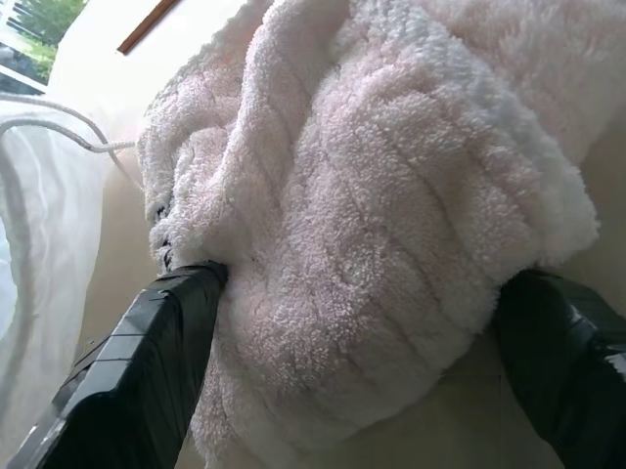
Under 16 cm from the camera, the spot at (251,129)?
yes
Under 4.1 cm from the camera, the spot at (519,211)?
no
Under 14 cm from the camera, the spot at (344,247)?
yes
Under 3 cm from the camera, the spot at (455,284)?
no
